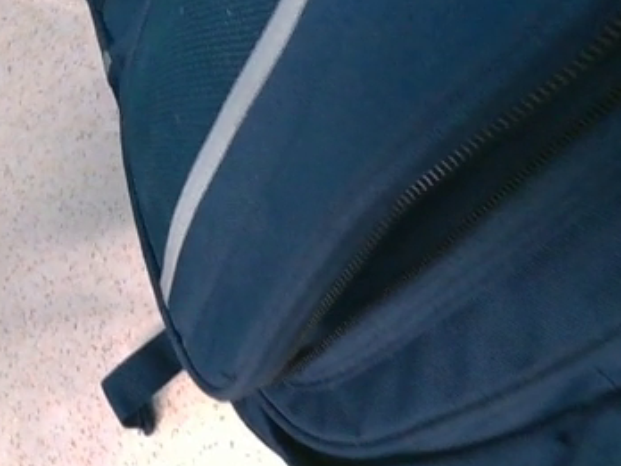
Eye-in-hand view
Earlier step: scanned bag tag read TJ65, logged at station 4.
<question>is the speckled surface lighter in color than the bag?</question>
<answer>Yes, much lighter</answer>
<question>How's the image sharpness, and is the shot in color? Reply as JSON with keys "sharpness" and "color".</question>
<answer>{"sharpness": "slightly soft", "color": true}</answer>
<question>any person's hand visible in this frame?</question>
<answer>No, none visible</answer>
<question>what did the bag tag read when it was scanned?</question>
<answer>TJ65</answer>
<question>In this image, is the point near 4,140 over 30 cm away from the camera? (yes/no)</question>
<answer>Yes.</answer>
